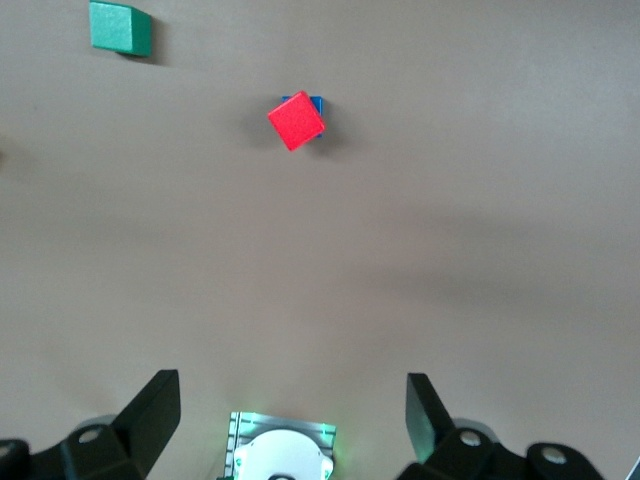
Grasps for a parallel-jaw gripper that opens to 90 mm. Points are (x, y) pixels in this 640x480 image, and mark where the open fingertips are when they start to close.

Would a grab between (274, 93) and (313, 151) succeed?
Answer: Yes

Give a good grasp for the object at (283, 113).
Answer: [[274, 137], [324, 103]]

